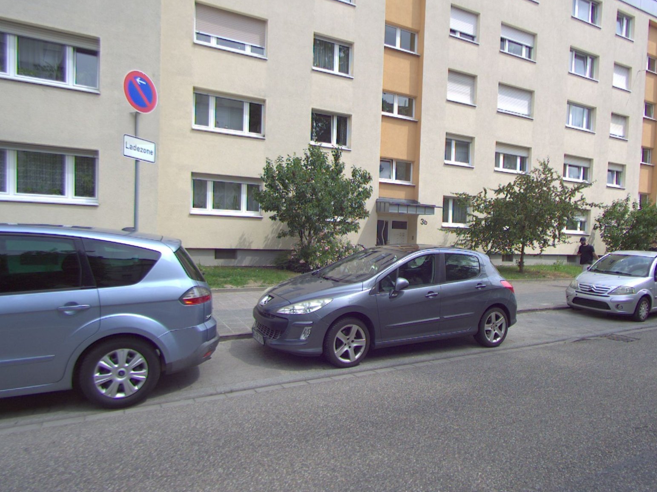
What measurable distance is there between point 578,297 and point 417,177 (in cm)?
975

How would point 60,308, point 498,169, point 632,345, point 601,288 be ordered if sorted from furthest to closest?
1. point 498,169
2. point 601,288
3. point 632,345
4. point 60,308

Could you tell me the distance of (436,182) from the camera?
18.6m

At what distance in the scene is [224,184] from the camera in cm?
1563

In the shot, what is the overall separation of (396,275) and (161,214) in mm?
10982

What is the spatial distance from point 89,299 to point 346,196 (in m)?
11.1

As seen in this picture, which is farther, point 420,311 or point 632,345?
point 632,345

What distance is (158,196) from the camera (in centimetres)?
1426

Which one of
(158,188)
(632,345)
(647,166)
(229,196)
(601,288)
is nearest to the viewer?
(632,345)

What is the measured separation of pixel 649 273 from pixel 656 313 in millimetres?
1080

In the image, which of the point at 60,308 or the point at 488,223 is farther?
the point at 488,223

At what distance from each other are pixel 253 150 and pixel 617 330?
484 inches

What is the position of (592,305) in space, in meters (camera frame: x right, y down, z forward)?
(6.00, 1.31, 9.10)

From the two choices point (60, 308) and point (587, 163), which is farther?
point (587, 163)

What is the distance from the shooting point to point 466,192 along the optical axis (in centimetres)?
1737

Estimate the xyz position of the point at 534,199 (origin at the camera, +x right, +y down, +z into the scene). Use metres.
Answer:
(8.13, -1.77, 16.04)

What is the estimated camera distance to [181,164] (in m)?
14.5

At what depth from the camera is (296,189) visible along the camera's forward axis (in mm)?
12973

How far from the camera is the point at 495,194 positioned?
20008mm

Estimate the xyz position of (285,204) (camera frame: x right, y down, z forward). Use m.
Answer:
(-1.32, -1.24, 13.21)

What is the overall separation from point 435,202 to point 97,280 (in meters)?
16.4

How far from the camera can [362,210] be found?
49.3 ft

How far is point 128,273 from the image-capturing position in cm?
412
